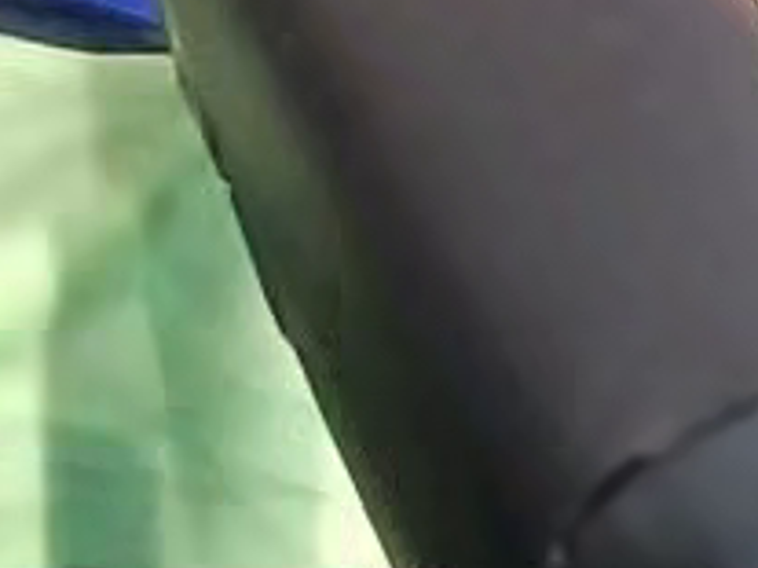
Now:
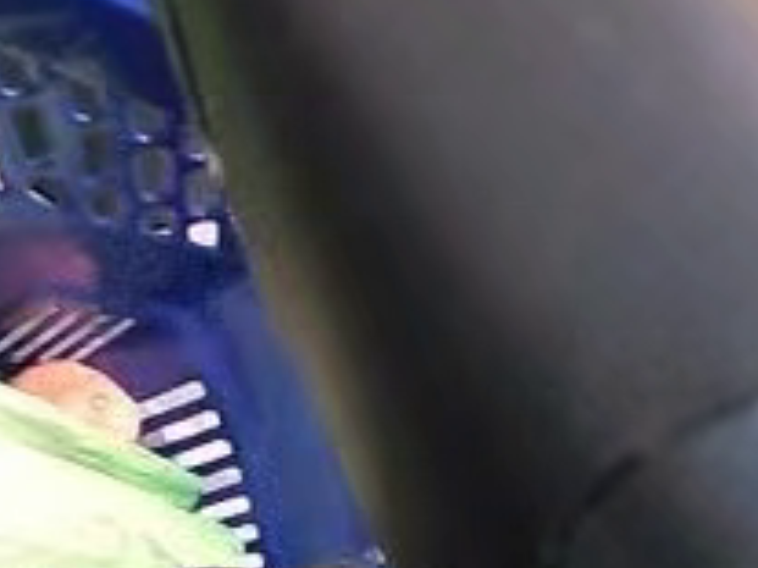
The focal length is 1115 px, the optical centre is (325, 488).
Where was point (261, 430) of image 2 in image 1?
hidden
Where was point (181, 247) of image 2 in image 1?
hidden
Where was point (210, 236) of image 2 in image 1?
hidden
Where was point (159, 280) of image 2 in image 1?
hidden
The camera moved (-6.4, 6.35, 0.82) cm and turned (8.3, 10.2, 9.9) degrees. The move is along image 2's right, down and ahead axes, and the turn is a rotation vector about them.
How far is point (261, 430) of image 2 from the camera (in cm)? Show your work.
Same point in image 1: hidden, so can't triangulate
Estimated depth ≈ 53.2 cm
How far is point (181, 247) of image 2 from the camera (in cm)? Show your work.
Same point in image 1: hidden, so can't triangulate
Estimated depth ≈ 46.0 cm
